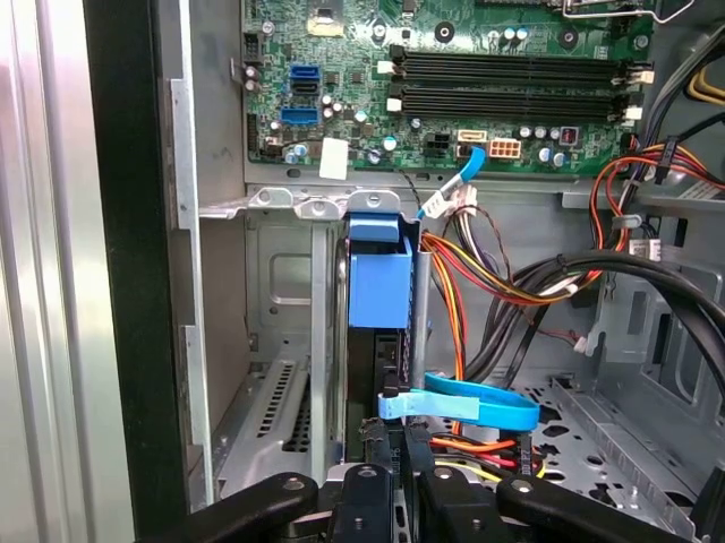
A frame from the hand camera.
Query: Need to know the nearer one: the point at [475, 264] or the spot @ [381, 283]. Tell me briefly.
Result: Closer: the spot @ [381, 283]
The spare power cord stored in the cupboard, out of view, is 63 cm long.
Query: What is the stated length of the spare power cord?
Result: The spare power cord is stated to be 63 cm long.
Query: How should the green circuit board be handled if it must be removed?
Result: It should be held by its edges, with the power disconnected and precautions taken against static discharge.
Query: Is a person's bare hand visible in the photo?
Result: No, a bare hand is not visible in the photo.
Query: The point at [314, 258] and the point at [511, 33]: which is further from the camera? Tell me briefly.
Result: the point at [511, 33]
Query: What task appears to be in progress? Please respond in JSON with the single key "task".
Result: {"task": "working on the internal components of an open computer case with a gripper"}
